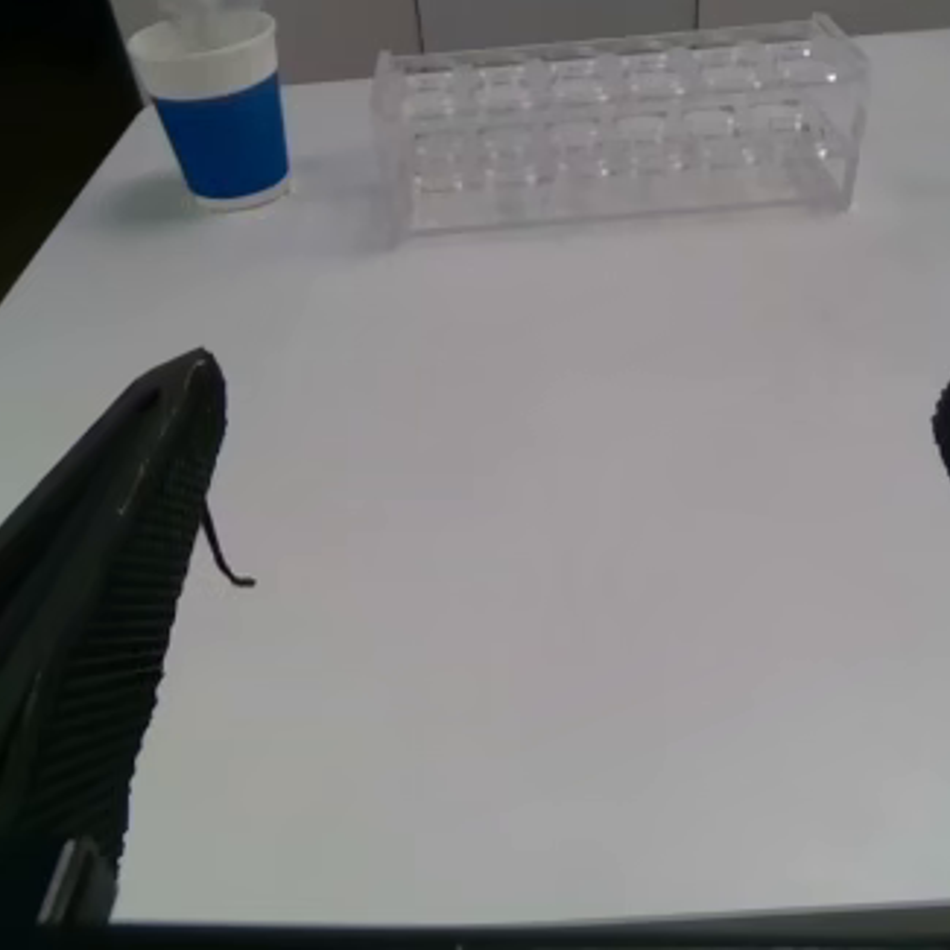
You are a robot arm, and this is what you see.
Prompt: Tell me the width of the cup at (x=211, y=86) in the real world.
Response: About 2.4 in, judging by the image.

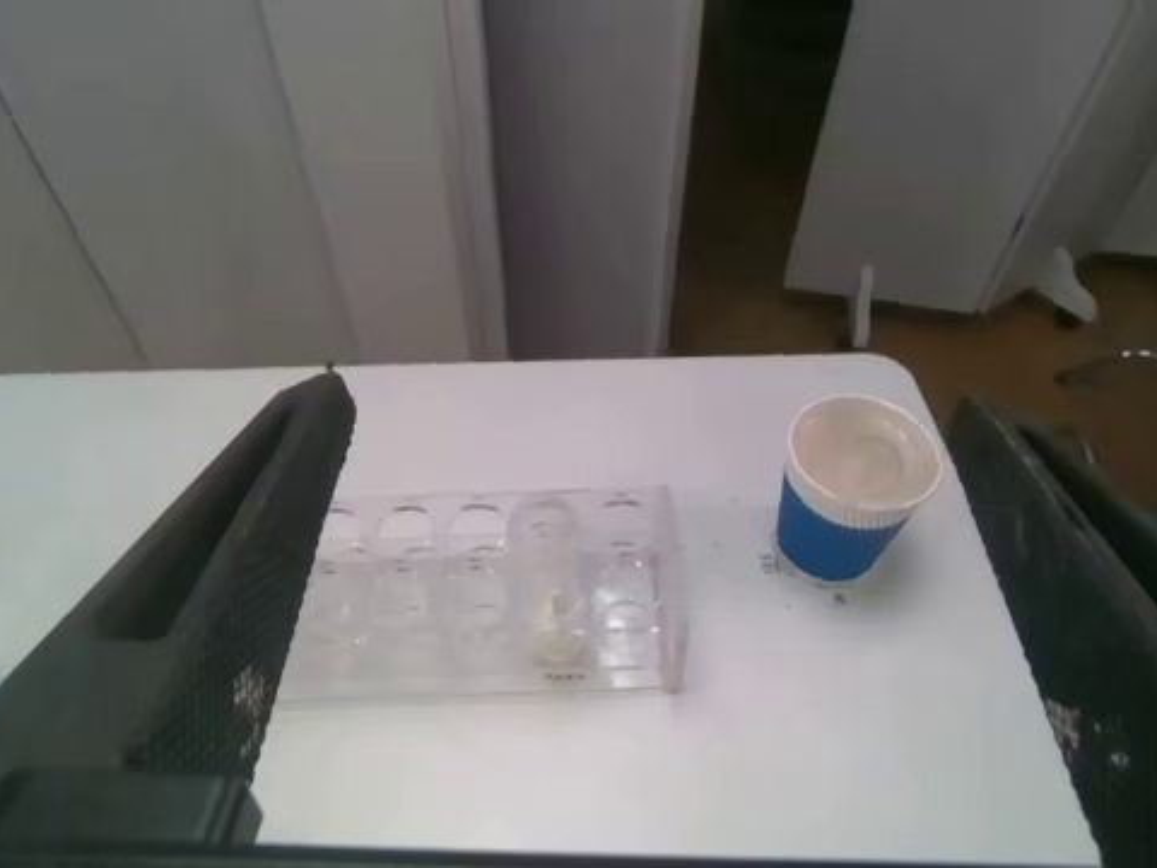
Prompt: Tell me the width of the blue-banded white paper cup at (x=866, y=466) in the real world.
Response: About 2.7 in, judging by the image.

